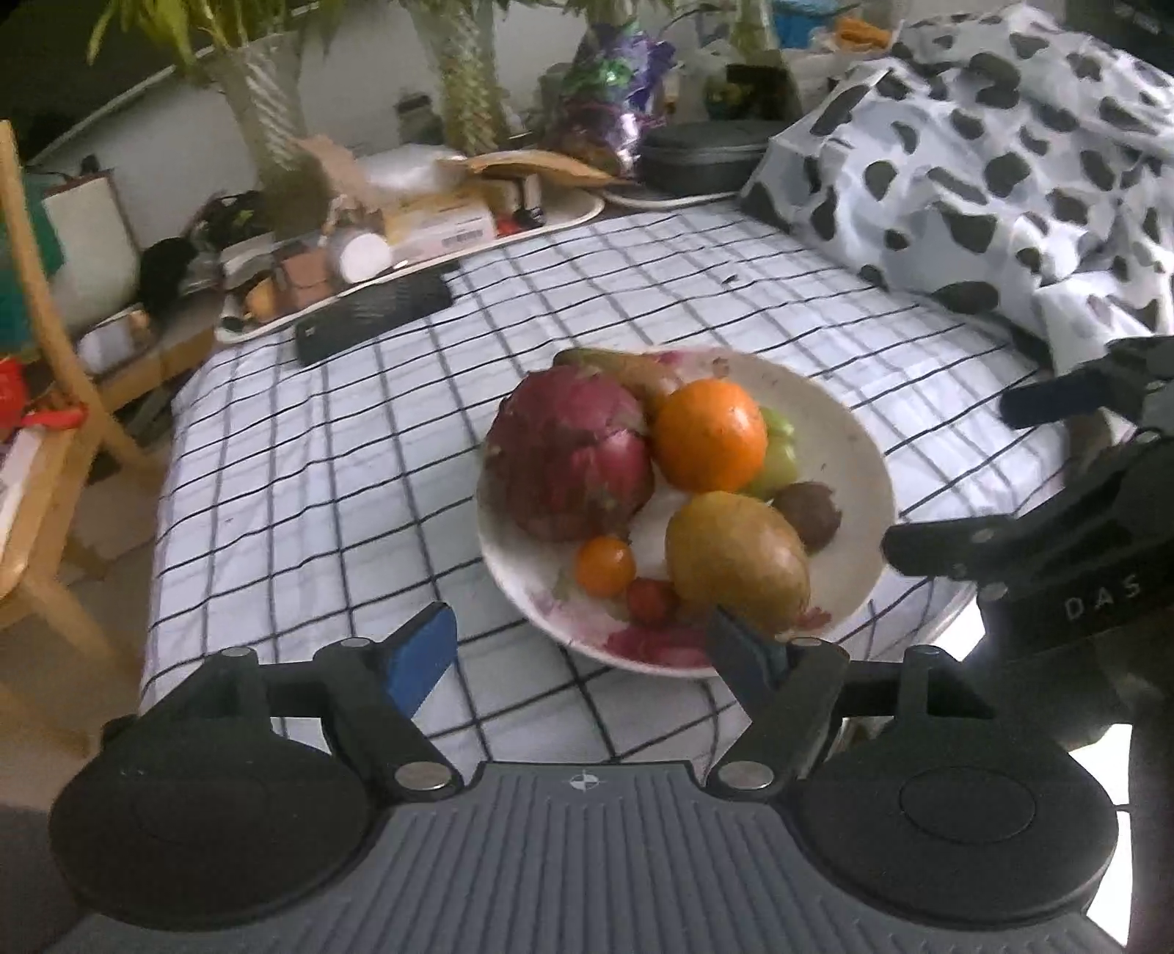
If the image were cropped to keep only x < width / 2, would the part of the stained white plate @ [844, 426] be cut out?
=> Yes
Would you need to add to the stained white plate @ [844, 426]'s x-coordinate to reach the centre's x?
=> No
